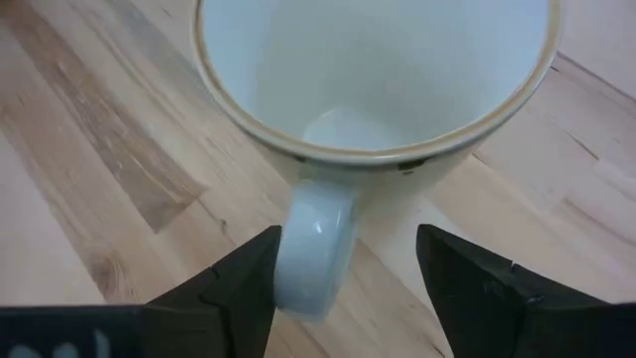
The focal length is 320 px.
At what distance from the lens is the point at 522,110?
0.639 feet

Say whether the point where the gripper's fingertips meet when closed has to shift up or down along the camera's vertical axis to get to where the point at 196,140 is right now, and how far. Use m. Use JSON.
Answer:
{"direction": "up", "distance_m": 0.044}

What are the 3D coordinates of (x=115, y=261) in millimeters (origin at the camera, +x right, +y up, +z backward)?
(-121, -48, -192)

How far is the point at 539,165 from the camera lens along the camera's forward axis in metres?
0.18

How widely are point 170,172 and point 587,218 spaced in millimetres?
243

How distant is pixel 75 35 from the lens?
0.821ft

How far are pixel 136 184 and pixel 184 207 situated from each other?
1.48 inches

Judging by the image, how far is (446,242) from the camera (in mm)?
88

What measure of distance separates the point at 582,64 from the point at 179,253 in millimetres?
273

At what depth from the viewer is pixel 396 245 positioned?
179 mm

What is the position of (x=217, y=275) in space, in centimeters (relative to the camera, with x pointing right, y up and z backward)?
(-2.2, -2.1, -7.0)

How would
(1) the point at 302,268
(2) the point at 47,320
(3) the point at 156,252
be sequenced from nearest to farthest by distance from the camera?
(2) the point at 47,320
(1) the point at 302,268
(3) the point at 156,252

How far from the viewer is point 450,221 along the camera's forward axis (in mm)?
180

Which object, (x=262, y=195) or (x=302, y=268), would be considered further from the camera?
(x=262, y=195)

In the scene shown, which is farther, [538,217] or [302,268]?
[538,217]

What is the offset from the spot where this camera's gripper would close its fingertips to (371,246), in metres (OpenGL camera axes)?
(0.019, -0.018, -0.071)

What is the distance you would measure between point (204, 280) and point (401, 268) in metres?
0.13

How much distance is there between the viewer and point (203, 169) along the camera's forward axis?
0.20 metres

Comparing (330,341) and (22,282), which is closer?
(330,341)

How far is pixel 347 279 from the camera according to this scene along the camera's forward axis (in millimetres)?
175

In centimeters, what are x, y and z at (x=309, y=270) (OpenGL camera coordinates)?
(-0.2, -2.4, -8.7)

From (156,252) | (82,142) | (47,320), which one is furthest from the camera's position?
(82,142)

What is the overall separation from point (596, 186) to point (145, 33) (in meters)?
0.31

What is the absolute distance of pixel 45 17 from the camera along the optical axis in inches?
10.20

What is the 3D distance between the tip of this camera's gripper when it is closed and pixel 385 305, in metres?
0.08

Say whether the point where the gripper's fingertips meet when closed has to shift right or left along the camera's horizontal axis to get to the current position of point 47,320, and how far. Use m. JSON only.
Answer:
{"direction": "left", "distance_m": 0.041}

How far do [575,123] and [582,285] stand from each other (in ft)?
0.30
